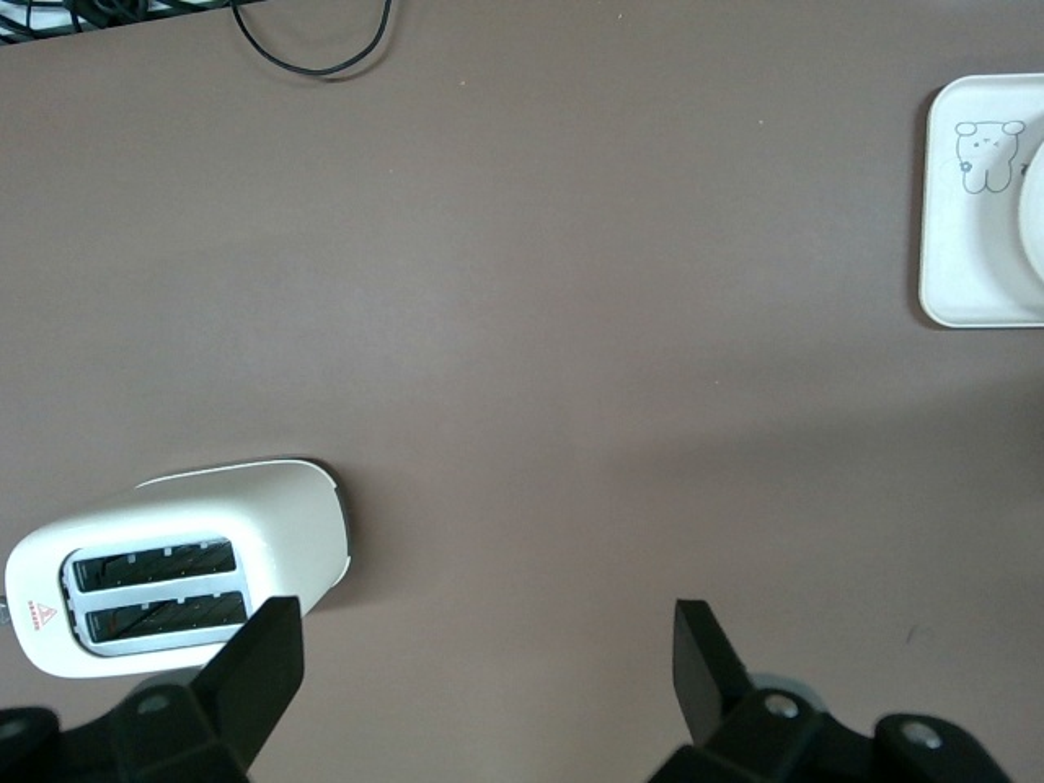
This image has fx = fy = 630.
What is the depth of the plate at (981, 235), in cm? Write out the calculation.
Actual size ≈ 22.3 cm
Edge pixels: (982, 75), (982, 327)
Apparent size = 327 - 75 = 252 px
Depth = focal length * actual size / apparent size = 630 * 22.3 / 252 = 55.8 cm
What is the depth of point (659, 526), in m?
0.615
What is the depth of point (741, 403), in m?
0.601
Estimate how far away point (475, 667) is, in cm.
63.8
